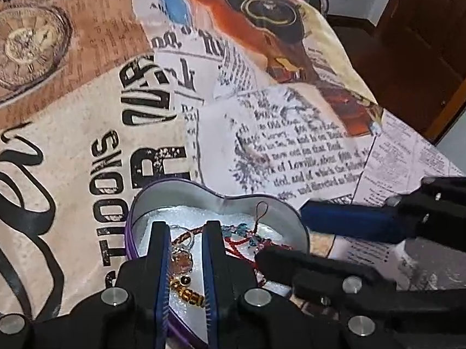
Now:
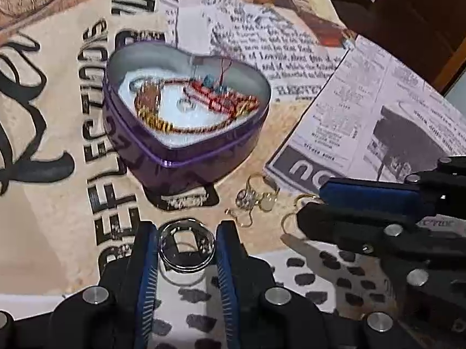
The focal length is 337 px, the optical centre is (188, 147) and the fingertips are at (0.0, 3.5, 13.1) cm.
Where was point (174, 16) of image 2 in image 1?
[194, 123]
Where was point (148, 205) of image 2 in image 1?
out of view
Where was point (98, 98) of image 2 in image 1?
[118, 242]
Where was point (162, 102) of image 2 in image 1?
[193, 266]
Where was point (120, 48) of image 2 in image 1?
[137, 182]
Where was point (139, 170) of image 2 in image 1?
[174, 345]
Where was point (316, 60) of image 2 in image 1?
[345, 158]
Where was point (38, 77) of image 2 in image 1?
[46, 201]
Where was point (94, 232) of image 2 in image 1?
out of view
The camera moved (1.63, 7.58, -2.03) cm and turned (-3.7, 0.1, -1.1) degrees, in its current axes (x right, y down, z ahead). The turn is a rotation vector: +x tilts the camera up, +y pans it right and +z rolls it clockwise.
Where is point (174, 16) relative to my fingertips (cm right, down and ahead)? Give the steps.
Match in image 1: (194, 123)
Lens distortion: too large to triangulate
Estimated depth ~ 26.8 cm
Right of the camera ~ -1.2 cm
Down from the camera ~ -11.1 cm
From the fingertips = (right, down, depth) - fingertips = (-1.2, -11.1, 26.8) - (0.0, 3.5, 13.1) = (-1.2, -14.6, 13.7) cm
Is that point where the fingertips would close? no
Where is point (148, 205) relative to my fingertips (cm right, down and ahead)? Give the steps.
Match in image 1: out of view, so can't triangulate
Estimated depth ~ 16.2 cm
Right of the camera = (x - centre x) * depth / focal length = (148 - 188) * 16.2 / 337 = -1.9 cm
Down from the camera = (y - centre y) * depth / focal length = (205 - 147) * 16.2 / 337 = 2.8 cm
From the fingertips = (right, down, depth) - fingertips = (-1.9, 2.8, 16.2) - (0.0, 3.5, 13.1) = (-1.9, -0.7, 3.1) cm
Is that point where the fingertips would close? no
